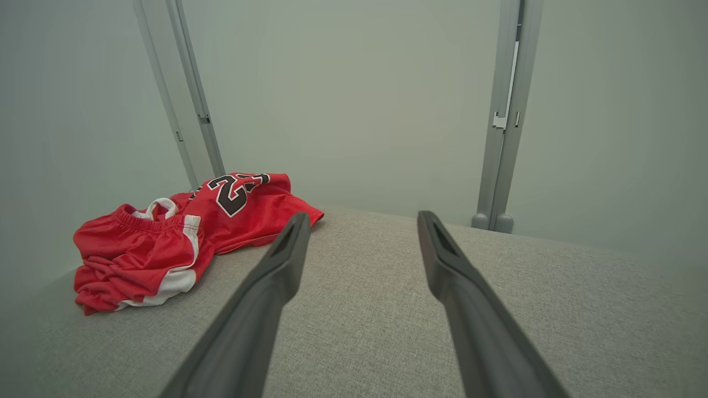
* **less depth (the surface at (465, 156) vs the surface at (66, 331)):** the surface at (66, 331)
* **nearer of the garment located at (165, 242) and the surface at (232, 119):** the garment located at (165, 242)
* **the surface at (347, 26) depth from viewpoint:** 60.3 cm
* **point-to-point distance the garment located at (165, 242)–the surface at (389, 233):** 27.5 cm
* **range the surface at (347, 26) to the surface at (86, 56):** 62.6 cm
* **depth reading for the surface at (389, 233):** 38.8 cm
